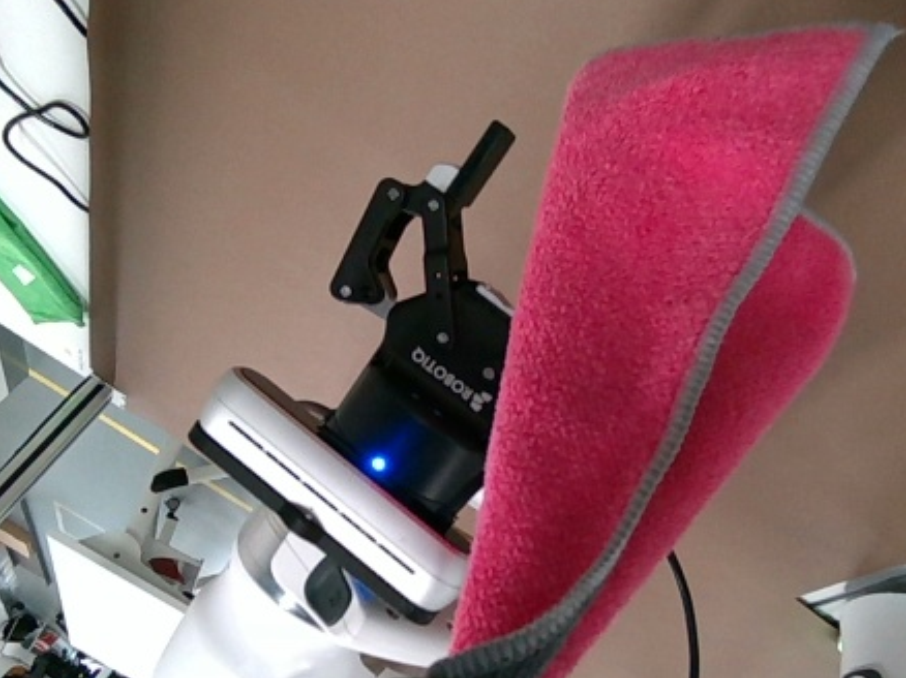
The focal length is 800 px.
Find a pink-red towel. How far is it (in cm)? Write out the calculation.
Position in the image: (685, 298)
Edges: (510, 350), (778, 413)
Apparent span = √((778 − 510)² + (413 − 350)²) = 275 px
Real span ≈ 6.9 cm
Distance = focal length × real span ÷ apparent span = 800 × 6.9 ÷ 275 = 20.1 cm
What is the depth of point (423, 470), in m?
0.370
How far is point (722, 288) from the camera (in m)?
0.185
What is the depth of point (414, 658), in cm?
38.9
